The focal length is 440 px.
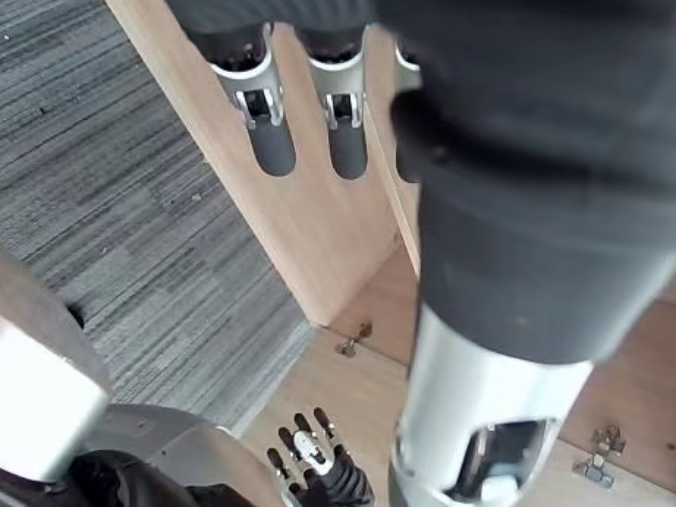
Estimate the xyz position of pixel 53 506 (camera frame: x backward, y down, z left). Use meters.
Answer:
(-0.110, 0.057, 0.063)

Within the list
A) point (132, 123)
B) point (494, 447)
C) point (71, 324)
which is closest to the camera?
point (494, 447)

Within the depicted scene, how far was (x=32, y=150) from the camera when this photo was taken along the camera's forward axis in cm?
70.3

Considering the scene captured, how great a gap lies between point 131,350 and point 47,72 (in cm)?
46.5

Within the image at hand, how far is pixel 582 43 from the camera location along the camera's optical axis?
39 millimetres

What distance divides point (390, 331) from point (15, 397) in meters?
0.942

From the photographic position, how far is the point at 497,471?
0.193 feet

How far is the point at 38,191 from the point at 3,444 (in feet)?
2.384

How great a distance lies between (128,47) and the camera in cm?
75.4

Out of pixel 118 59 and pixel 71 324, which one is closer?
pixel 71 324

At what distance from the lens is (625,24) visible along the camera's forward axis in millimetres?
37

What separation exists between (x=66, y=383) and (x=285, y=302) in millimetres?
982

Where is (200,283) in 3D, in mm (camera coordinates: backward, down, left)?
(-925, 59, 265)

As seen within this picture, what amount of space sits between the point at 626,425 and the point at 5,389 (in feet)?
2.738

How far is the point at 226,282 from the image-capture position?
96.5 cm

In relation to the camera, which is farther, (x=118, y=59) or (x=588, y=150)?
(x=118, y=59)

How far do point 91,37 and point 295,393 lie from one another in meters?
0.758

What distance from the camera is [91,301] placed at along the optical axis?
800mm

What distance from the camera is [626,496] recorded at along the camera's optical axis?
62.2cm

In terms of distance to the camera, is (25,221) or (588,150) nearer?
(588,150)

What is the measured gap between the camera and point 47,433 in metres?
0.107

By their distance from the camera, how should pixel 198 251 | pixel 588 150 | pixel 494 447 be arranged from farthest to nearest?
pixel 198 251 → pixel 494 447 → pixel 588 150

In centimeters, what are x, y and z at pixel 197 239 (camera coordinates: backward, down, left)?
(-90.1, -2.7, 26.4)
